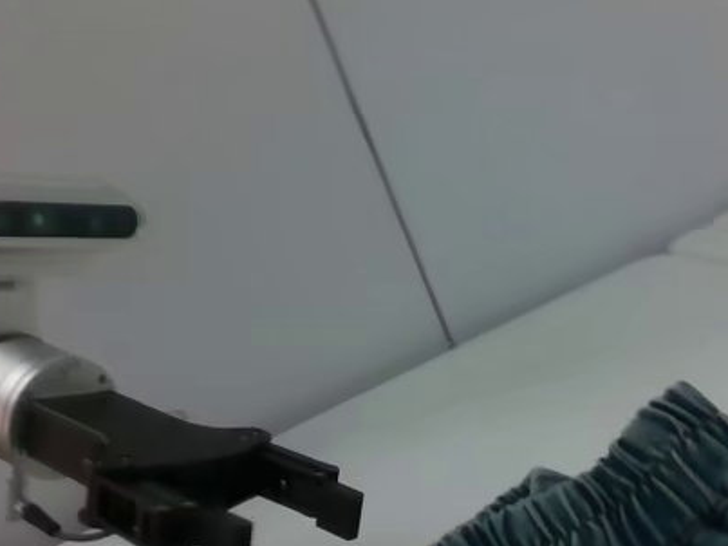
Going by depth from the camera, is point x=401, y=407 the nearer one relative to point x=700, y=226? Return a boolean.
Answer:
true
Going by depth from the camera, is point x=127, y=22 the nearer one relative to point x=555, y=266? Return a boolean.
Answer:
true
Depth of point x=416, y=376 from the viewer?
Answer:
861 mm
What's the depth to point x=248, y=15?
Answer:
808 mm
